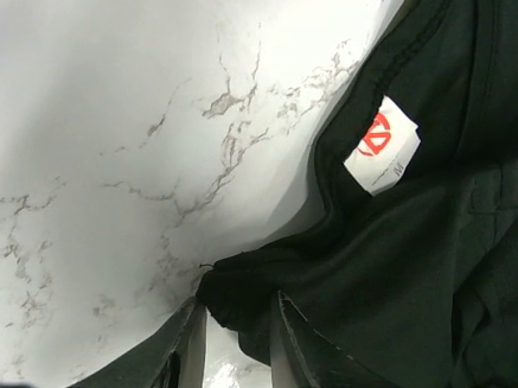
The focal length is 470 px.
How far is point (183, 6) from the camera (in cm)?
12.8
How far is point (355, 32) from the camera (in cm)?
15.6
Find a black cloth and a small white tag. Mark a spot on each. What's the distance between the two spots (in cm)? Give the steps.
Black cloth: at (498, 48), depth ≈ 18.5 cm
Small white tag: at (379, 160), depth ≈ 16.7 cm
Difference in the image plane ≈ 7.3 cm
Depth difference = 18.5 − 16.7 = 1.8 cm
Straight-line distance = √(difference in the image plane² + depth difference²) = √(7.3² + 1.8²) = 7.5 cm
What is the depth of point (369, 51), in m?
0.161
